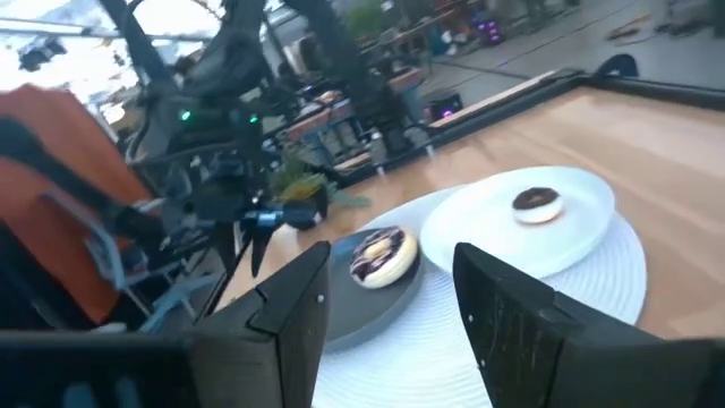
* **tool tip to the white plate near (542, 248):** 0.292 metres
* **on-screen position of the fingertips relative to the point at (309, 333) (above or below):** above
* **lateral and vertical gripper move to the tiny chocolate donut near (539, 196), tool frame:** right: 0.178 metres, down: 0.075 metres
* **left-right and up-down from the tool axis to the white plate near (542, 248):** right: 0.162 metres, down: 0.109 metres
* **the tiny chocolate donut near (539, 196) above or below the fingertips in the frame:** above
